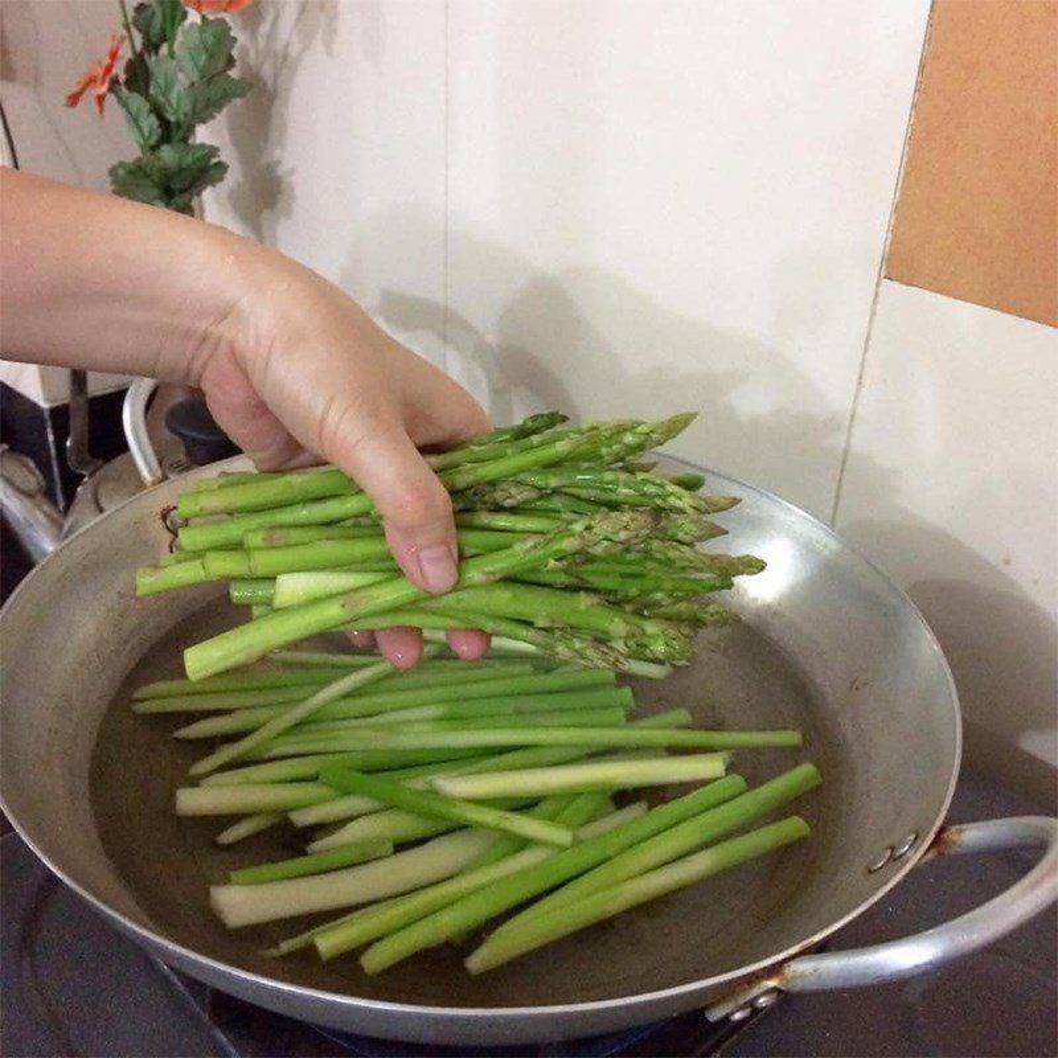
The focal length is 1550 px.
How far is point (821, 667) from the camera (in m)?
0.529
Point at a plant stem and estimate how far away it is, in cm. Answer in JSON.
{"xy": [635, 892], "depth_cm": 46.5}
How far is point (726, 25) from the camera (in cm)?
52.8
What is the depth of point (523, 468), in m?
0.493
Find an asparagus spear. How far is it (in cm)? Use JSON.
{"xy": [398, 593], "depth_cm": 48.6}
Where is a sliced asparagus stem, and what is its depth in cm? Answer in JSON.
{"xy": [550, 738], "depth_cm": 51.2}
